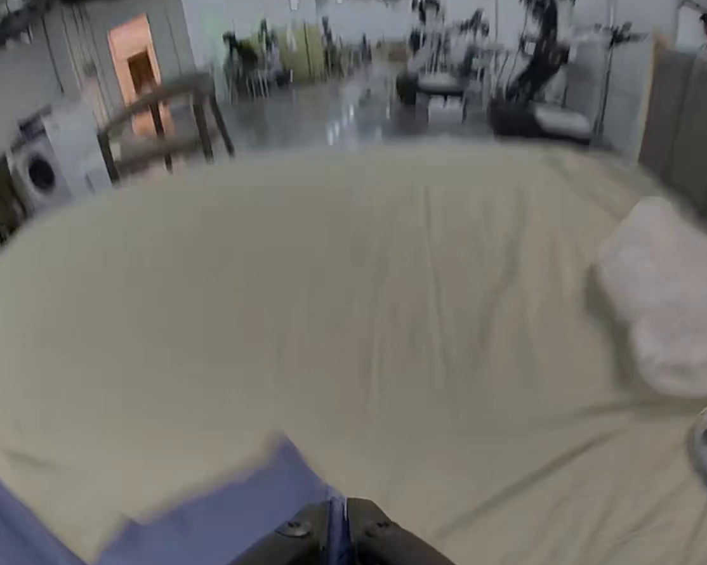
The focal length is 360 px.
[INFO] direct distance point (198,190)–point (211,66) (mm): 7078
[INFO] estimated depth of point (198,190) (mm): 752
[INFO] point (190,418) camera range (mm): 284
[INFO] depth to point (211,66) (mm): 6008
[INFO] lens-to-point (462,365) distance (mm): 306
[INFO] depth to point (90,172) (mm): 1858
[INFO] farther item, point (584,132) vs point (365,162): point (584,132)
